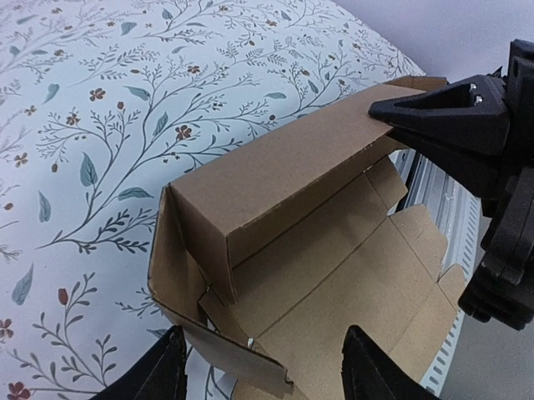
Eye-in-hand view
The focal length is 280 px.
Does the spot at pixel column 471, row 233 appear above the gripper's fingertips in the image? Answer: Yes.
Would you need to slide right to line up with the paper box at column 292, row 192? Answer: Yes.
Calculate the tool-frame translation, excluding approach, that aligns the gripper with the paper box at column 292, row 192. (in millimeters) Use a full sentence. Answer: The sideways and vertical offset from the gripper's axis to the paper box at column 292, row 192 is 10 millimeters to the right and 43 millimeters up.
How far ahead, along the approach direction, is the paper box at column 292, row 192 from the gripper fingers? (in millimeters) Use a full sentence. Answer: Counting only the direction the gripper points, the paper box at column 292, row 192 is ahead of the jaw tips by 36 millimeters.
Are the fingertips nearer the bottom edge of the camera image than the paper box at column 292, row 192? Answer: Yes.
